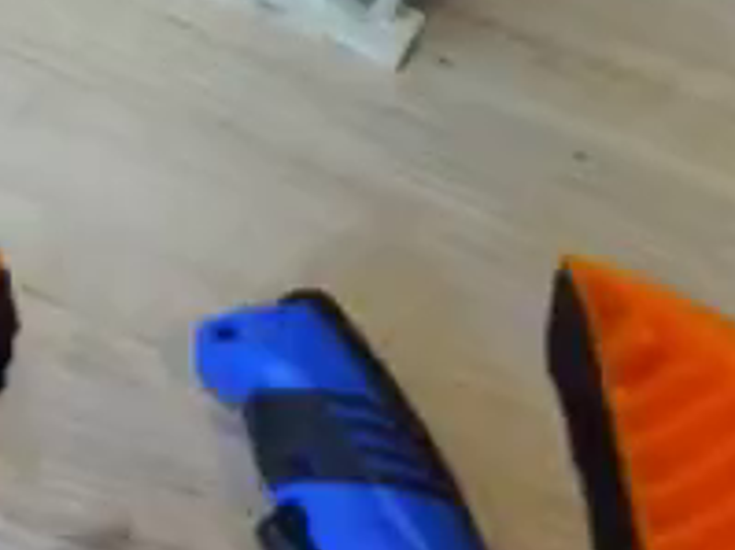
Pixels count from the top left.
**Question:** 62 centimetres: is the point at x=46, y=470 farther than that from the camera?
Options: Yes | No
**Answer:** No

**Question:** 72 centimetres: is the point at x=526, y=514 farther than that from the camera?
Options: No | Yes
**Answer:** No

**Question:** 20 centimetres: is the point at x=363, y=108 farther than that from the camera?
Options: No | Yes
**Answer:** Yes

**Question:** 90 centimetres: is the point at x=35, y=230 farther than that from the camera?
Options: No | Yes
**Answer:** No

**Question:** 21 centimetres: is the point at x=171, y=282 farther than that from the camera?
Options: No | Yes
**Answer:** Yes

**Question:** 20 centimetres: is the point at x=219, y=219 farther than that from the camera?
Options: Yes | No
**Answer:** Yes

